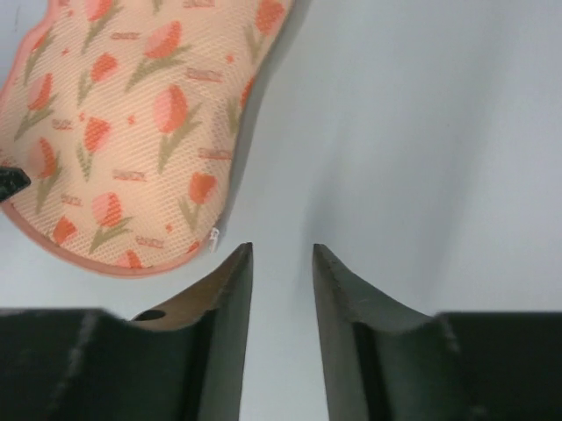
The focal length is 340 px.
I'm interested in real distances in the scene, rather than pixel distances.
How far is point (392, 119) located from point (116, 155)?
187 millimetres

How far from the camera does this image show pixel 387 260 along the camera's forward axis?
229mm

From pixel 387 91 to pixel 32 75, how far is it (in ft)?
0.84

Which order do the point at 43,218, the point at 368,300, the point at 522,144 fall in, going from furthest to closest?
the point at 43,218 → the point at 522,144 → the point at 368,300

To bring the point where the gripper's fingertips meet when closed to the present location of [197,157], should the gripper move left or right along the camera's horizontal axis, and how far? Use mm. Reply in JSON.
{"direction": "left", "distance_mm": 52}

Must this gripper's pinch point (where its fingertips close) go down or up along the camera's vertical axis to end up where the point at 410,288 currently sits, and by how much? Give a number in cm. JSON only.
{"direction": "down", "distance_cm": 3.7}

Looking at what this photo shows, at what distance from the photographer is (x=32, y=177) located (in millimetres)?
253

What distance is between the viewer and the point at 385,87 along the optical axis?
0.23 metres

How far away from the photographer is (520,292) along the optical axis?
0.688 ft

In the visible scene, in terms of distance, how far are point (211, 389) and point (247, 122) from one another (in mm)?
213

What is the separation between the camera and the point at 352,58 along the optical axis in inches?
9.39

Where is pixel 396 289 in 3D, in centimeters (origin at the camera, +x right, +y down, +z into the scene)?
(8.0, 5.6, 22.8)

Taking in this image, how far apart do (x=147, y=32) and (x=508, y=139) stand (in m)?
0.24

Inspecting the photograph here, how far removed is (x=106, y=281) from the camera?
27.9 centimetres

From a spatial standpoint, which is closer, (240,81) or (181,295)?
(181,295)

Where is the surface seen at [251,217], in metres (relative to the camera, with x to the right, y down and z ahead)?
(-0.020, 0.007, 0.249)

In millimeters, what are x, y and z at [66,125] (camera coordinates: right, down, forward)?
(-147, -57, 236)

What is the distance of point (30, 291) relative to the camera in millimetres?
297

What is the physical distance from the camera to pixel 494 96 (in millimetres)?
217

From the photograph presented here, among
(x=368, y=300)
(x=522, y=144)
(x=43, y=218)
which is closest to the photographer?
(x=368, y=300)

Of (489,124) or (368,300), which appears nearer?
(368,300)

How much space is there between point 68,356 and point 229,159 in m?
0.20

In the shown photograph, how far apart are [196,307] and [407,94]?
210 mm

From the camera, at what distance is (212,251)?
0.25 meters

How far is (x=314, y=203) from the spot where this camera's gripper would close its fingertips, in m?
0.10

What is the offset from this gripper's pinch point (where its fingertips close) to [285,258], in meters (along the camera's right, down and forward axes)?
(0.006, 0.019, 0.094)
